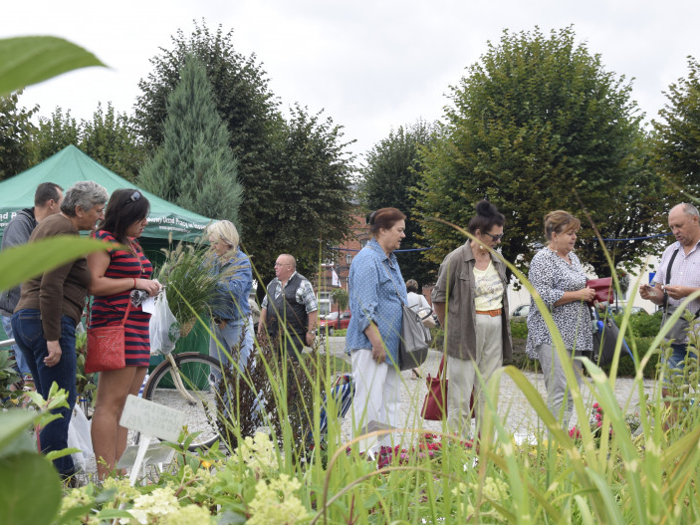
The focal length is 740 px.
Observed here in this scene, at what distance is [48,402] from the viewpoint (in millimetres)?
1478

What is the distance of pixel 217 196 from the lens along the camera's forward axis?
1895 cm

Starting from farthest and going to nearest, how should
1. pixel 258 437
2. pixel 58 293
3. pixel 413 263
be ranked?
pixel 413 263 > pixel 58 293 > pixel 258 437

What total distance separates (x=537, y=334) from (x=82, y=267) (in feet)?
9.34

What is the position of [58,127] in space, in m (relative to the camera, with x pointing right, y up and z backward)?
(-11.00, 5.10, -28.01)

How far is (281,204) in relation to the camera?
2196cm

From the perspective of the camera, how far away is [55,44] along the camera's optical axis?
428mm

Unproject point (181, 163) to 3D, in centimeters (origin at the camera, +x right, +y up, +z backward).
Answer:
(-451, 264, -1987)

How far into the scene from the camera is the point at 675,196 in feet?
59.4

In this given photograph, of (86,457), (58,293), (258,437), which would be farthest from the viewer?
(86,457)

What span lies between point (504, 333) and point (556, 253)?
0.64 metres

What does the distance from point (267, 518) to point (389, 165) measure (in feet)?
115

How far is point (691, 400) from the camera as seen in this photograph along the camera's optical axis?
2599 millimetres

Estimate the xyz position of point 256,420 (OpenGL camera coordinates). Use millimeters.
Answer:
(-350, -592, -2751)

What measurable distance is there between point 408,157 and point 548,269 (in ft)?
102

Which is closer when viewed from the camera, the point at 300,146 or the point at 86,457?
the point at 86,457

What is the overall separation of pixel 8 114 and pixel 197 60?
20.4 feet

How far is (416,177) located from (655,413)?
3433cm

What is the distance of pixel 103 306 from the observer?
3748 millimetres

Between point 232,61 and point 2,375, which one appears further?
point 232,61

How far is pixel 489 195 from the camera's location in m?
17.6

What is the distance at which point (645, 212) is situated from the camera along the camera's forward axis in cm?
2075

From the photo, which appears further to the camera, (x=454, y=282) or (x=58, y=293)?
(x=454, y=282)
